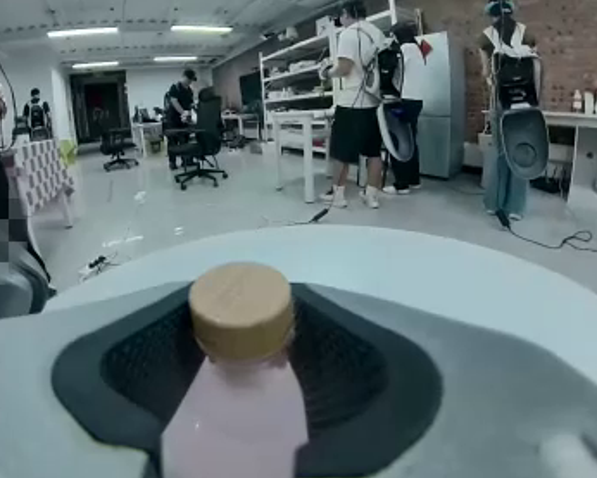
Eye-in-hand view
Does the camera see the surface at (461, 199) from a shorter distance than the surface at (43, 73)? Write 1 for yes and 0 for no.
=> 1
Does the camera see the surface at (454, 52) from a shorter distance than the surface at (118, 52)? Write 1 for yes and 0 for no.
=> 1
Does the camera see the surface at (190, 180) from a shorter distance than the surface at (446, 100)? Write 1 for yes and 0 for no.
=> 0
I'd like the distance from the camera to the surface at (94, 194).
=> 251 cm
